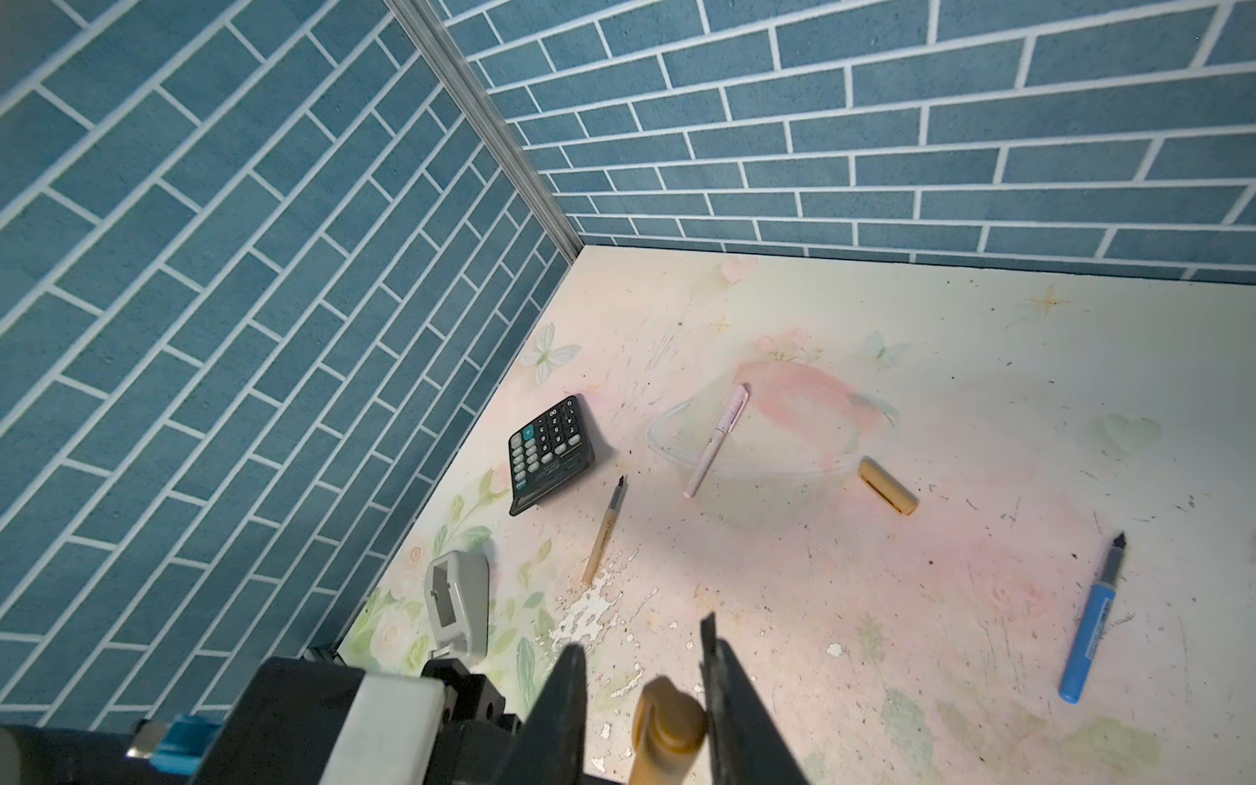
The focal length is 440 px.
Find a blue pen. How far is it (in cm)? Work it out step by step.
Position in the image: (1091, 625)
Edges: (1066, 702), (1122, 532)
Size in the image = √((1122 - 1066)² + (702 - 532)²) = 179 px
True size ≈ 12.6 cm
Distance from the camera = focal length · true size / size in the image = 440 · 12.6 / 179 = 31.0 cm
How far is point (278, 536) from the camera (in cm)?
57.3
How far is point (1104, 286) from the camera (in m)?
0.41
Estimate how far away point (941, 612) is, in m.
0.36
